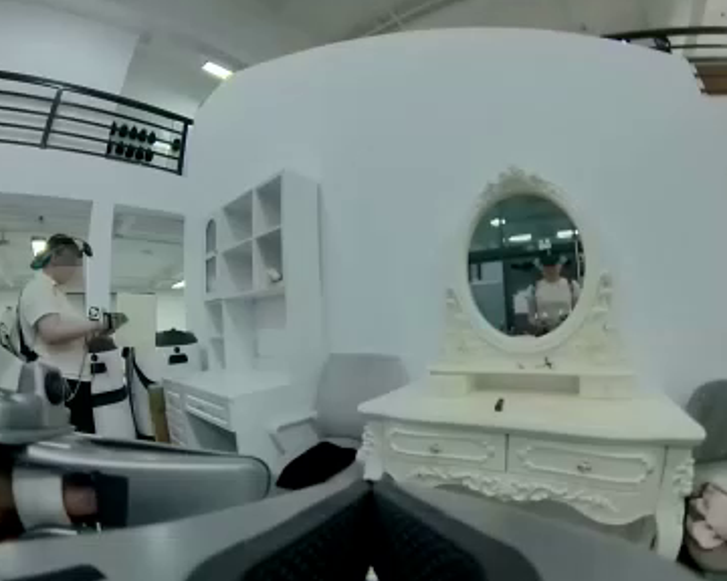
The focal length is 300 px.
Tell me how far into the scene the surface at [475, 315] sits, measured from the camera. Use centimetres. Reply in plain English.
Relative to the camera, the surface at [475, 315] sits at a depth of 114 cm.

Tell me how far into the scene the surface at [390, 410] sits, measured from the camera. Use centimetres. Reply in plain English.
Relative to the camera, the surface at [390, 410] sits at a depth of 92 cm.

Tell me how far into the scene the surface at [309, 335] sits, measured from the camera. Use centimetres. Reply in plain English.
Relative to the camera, the surface at [309, 335] sits at a depth of 161 cm.

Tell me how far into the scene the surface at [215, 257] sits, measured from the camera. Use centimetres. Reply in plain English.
Relative to the camera, the surface at [215, 257] sits at a depth of 205 cm.

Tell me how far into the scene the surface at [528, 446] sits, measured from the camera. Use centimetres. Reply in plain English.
Relative to the camera, the surface at [528, 446] sits at a depth of 66 cm.

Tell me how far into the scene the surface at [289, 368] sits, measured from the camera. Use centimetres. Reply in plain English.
Relative to the camera, the surface at [289, 368] sits at a depth of 149 cm.

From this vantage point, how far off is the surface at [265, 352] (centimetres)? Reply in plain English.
The estimated depth of the surface at [265, 352] from the camera is 181 cm.

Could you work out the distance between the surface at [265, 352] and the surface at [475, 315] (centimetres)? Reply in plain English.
Measured point to point, the surface at [265, 352] and the surface at [475, 315] are 127 cm apart.

